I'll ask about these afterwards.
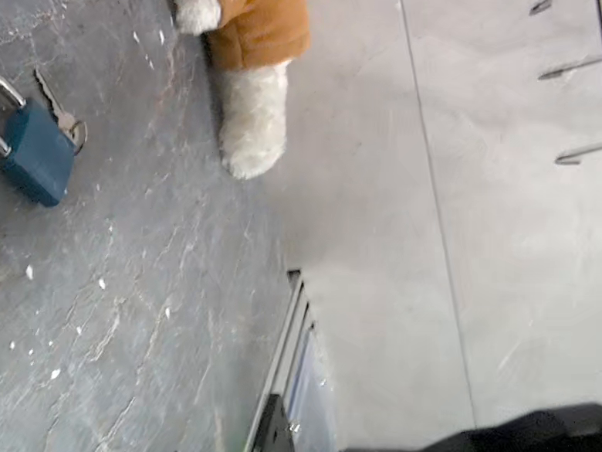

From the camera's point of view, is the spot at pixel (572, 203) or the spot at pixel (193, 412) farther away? the spot at pixel (572, 203)
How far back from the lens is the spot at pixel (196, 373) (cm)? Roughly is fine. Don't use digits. thirty-eight centimetres
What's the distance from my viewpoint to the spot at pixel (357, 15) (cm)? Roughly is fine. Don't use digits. sixty-one centimetres
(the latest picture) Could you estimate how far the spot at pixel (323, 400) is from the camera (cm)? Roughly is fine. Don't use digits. seventy-three centimetres
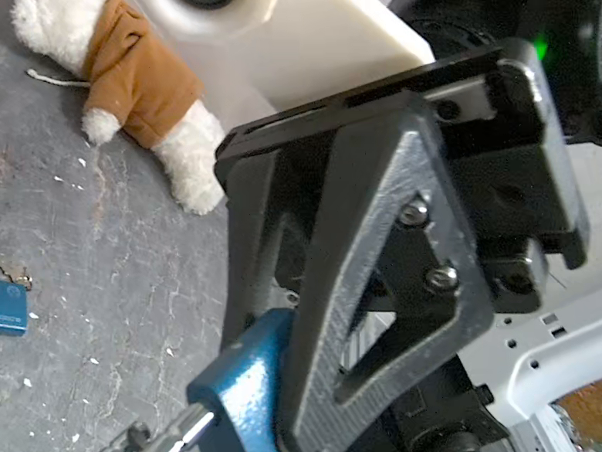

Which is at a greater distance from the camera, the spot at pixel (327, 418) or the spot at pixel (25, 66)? the spot at pixel (25, 66)
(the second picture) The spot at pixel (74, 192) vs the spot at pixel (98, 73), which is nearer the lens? the spot at pixel (74, 192)
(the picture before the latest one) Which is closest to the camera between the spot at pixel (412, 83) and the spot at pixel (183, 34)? the spot at pixel (183, 34)
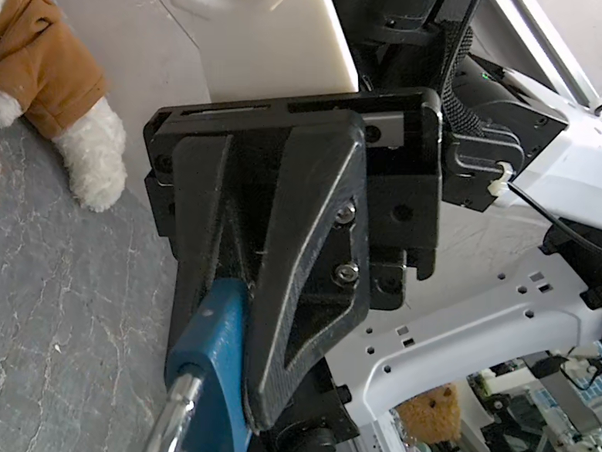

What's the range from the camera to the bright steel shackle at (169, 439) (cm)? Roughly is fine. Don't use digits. nine centimetres
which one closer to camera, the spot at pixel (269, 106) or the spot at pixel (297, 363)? the spot at pixel (297, 363)
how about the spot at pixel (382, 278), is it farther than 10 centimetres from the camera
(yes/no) yes
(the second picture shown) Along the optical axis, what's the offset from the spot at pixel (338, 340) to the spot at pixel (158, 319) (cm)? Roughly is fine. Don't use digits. thirty-two centimetres
